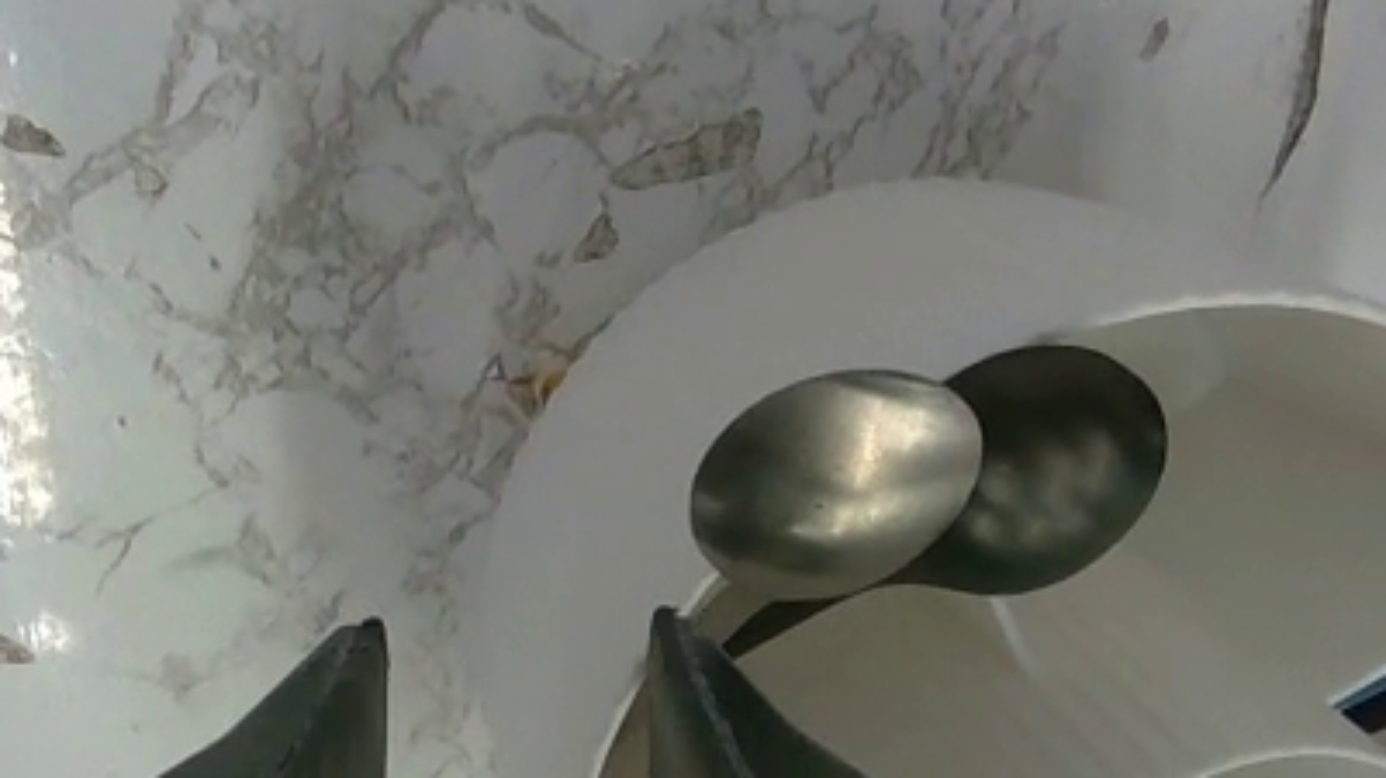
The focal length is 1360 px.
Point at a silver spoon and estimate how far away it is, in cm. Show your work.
Position in the image: (827, 489)
Opposite edges: (697, 534), (1163, 432)
Span in pixels = √((1163 - 697)² + (534 - 432)²) = 477 px
Physical span ≈ 5.6 cm
Distance from the camera = focal length × physical span / span in pixels = 1360 × 5.6 / 477 = 16.0 cm
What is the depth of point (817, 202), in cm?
22.5
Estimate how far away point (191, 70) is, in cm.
20.8
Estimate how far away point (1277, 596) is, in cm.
18.2
